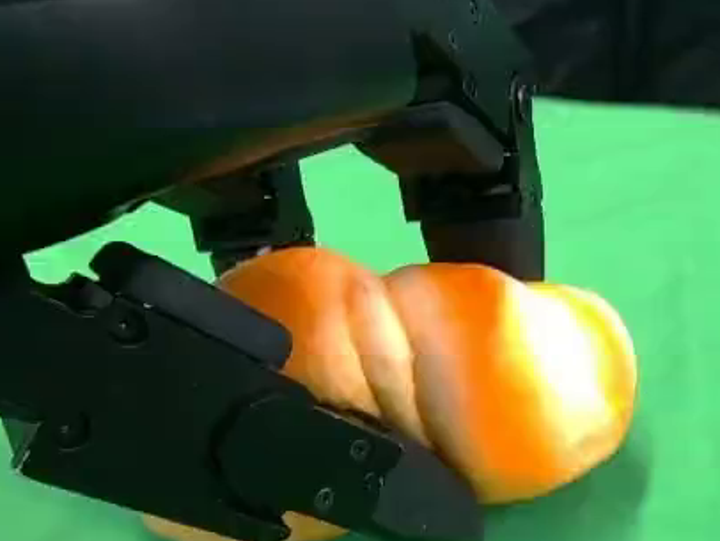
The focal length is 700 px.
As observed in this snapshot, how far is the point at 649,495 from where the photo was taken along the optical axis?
0.509ft

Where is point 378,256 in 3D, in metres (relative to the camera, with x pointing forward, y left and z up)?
(0.301, -0.008, 0.006)

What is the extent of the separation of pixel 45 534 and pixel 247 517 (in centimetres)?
10.1

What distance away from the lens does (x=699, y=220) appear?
283 mm

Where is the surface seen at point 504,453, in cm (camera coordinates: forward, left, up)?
(13.0, -2.7, -3.5)

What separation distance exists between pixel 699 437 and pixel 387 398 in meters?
0.095

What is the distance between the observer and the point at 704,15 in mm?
660

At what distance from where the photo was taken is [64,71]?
0.206 feet

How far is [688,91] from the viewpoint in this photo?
69.2cm

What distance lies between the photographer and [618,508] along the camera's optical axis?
153 mm

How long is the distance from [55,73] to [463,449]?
9.4 centimetres

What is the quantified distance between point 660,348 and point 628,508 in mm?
67

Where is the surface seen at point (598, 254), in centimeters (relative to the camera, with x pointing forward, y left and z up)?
(26.8, -9.4, 0.6)

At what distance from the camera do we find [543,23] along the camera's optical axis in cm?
73.5

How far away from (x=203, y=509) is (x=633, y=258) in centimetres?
21.3

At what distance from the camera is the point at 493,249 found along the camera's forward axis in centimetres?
14.2

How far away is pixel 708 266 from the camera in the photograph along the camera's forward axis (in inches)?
9.75
